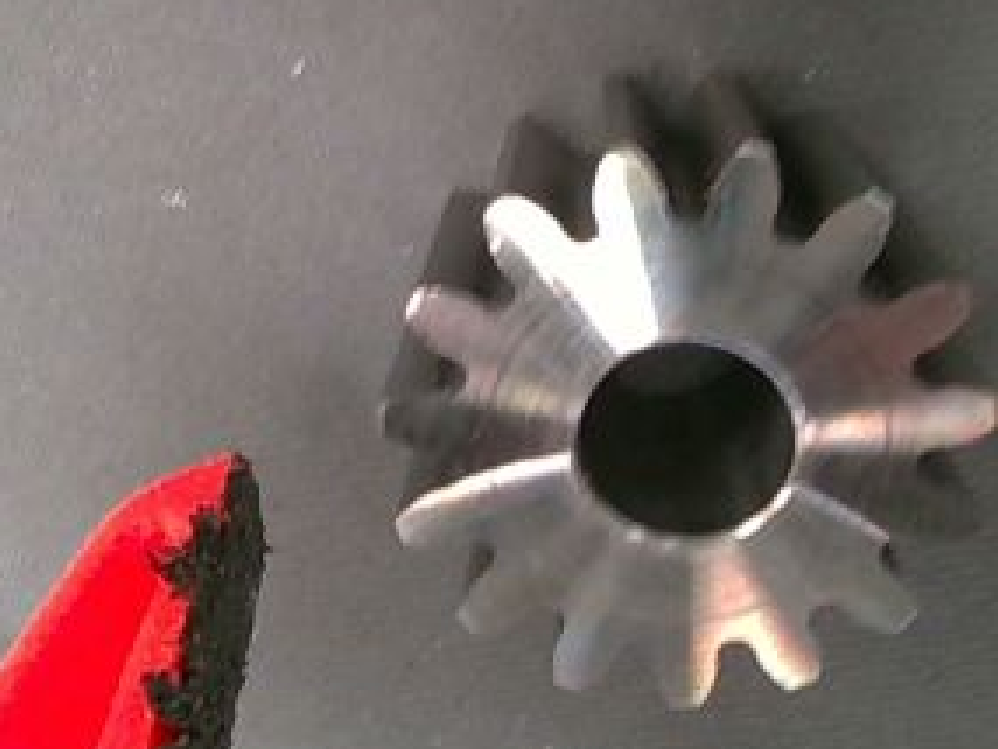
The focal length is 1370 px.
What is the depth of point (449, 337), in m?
0.093
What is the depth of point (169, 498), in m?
0.095
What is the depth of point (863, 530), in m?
0.093
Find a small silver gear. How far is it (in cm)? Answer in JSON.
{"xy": [593, 411], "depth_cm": 9.7}
